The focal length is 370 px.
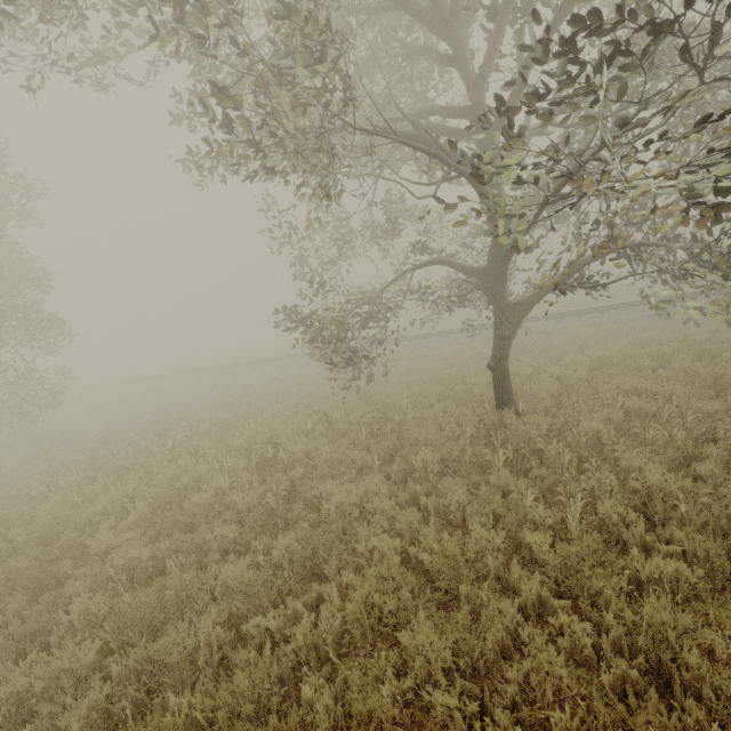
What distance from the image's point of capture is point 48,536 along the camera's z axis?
6.66m

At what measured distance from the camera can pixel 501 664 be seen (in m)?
3.32

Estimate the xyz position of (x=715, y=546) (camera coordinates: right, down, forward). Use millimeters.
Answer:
(3605, 1864, 3764)

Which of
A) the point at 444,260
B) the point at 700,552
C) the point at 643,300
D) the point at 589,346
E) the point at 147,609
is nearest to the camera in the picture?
the point at 700,552

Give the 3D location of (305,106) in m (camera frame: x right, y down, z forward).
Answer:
(-0.84, -3.61, 5.09)

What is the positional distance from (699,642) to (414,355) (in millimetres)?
16403

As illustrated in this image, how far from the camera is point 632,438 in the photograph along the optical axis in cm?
689

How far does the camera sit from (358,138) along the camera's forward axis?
9.07 m

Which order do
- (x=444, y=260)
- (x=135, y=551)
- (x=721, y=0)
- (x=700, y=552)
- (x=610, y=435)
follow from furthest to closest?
(x=444, y=260), (x=610, y=435), (x=135, y=551), (x=700, y=552), (x=721, y=0)

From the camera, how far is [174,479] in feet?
30.9

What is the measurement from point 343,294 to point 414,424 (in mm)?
4518

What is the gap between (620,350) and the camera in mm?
12242

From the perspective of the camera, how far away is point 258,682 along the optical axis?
3291 millimetres

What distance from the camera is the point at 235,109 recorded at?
511 centimetres

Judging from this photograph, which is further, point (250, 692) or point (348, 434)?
point (348, 434)

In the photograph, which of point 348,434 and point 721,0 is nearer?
point 721,0

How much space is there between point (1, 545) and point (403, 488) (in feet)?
25.0

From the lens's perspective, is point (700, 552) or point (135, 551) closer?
point (700, 552)

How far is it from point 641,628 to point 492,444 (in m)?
4.10

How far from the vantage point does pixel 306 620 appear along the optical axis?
3836 millimetres

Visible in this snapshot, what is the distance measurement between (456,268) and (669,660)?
7.66m

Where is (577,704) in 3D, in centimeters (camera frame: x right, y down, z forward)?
(175, 279, 301)

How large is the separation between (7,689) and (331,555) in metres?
3.49
